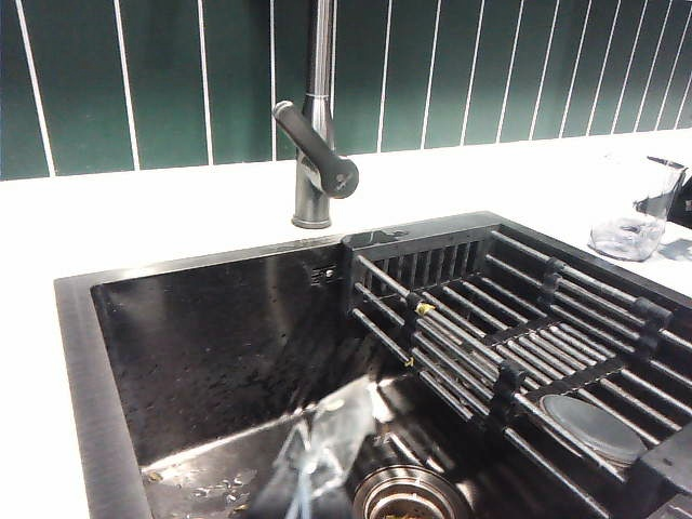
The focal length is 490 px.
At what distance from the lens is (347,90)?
2.008 feet

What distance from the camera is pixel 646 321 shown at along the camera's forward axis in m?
0.451

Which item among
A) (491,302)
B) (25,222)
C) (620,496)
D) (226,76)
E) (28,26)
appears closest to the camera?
(620,496)

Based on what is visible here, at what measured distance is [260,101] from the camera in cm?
55.7

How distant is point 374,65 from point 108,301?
1.370 ft

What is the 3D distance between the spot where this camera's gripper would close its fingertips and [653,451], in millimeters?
253

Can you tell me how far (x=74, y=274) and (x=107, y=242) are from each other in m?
0.070

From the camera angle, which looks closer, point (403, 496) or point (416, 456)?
point (403, 496)

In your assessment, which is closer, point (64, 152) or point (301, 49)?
point (64, 152)

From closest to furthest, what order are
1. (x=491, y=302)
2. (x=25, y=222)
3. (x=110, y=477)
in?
(x=110, y=477) < (x=25, y=222) < (x=491, y=302)

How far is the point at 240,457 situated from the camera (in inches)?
20.09

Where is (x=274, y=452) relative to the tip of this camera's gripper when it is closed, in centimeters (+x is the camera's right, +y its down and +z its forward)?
(-7.7, 16.5, 42.5)

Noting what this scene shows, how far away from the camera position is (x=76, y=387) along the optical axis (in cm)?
28.9

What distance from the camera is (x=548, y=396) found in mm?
392

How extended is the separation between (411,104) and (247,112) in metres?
0.235

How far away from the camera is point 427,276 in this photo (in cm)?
57.0

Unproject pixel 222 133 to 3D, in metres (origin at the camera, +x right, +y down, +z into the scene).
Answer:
(-0.148, -0.142, 0.548)

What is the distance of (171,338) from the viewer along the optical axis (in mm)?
451

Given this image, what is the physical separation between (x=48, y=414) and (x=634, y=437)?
386 mm

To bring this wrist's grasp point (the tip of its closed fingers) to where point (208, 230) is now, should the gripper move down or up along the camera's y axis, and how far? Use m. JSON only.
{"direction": "up", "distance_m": 0.070}

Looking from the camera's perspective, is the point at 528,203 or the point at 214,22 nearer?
the point at 214,22

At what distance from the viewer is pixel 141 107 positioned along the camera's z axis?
49.6 centimetres

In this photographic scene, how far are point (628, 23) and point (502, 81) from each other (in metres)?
0.301

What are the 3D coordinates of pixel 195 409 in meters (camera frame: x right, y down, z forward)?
(-0.161, 0.149, 0.495)

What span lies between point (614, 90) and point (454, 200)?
0.450m

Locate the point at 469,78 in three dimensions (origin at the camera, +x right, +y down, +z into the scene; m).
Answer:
(0.164, -0.262, 0.708)

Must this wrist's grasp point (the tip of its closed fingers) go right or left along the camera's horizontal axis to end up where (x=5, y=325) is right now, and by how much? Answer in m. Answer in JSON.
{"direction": "left", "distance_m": 0.233}
